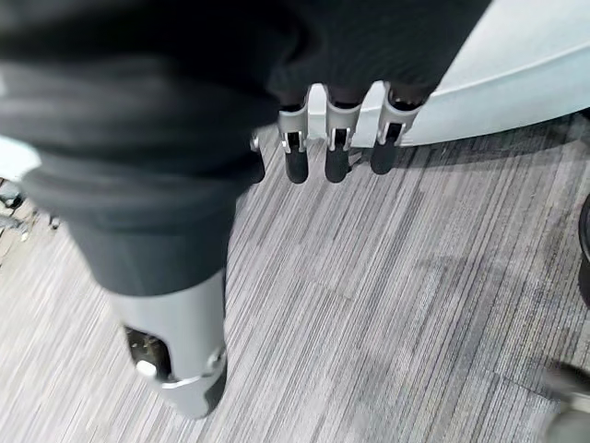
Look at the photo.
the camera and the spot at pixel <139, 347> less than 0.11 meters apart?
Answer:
Yes
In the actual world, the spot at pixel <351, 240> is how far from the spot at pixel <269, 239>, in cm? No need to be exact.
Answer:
approx 28 centimeters
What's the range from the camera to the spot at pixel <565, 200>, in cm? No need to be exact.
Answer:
54 centimeters, roughly.
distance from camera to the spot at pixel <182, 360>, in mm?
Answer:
Close to 68 millimeters.
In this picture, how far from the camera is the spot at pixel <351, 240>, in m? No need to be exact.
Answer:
Maybe 0.76 meters.
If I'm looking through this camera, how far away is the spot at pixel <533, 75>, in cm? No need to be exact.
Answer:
Its depth is about 38 centimeters.
